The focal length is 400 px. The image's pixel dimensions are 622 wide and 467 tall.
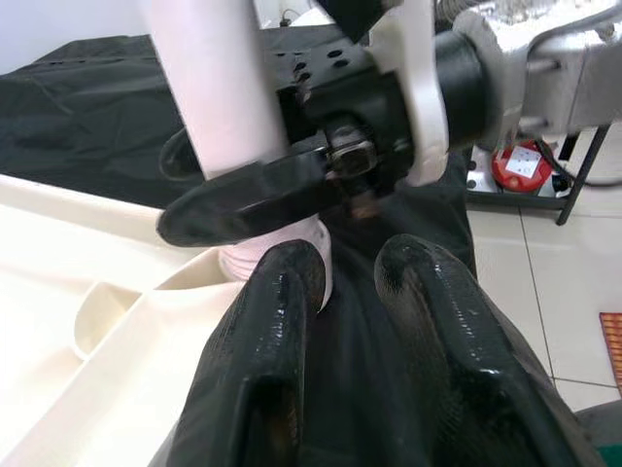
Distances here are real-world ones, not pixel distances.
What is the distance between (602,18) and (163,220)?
0.166m

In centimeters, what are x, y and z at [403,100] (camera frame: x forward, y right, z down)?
(13.5, 3.1, -4.5)

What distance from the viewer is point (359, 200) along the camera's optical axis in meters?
0.151

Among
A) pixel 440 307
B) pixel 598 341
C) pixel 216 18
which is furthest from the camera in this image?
pixel 598 341

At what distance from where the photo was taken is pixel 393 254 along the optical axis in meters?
0.088

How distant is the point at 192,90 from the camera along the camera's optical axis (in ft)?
0.455

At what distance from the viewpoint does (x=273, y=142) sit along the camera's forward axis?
0.152 metres

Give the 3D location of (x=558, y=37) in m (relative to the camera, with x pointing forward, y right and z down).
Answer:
(0.131, 0.082, -0.065)

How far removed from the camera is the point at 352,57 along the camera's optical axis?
0.146 m

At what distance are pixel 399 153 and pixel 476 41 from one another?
48 millimetres

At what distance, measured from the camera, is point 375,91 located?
13.6cm

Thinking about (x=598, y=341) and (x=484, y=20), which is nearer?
(x=484, y=20)

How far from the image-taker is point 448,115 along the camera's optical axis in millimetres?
145

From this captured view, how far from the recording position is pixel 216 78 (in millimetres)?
135

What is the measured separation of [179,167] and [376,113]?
0.312ft

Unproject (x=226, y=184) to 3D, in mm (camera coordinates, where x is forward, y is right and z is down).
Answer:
(137, -31, -17)

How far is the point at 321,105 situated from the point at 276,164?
2.6cm

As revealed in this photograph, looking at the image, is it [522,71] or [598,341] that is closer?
[522,71]

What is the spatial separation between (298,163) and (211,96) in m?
0.039

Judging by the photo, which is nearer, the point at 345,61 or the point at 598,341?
the point at 345,61

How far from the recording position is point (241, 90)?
13.9 cm

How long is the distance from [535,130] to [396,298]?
0.357 feet

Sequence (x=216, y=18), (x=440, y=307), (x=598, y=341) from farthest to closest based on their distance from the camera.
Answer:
(x=598, y=341) → (x=216, y=18) → (x=440, y=307)
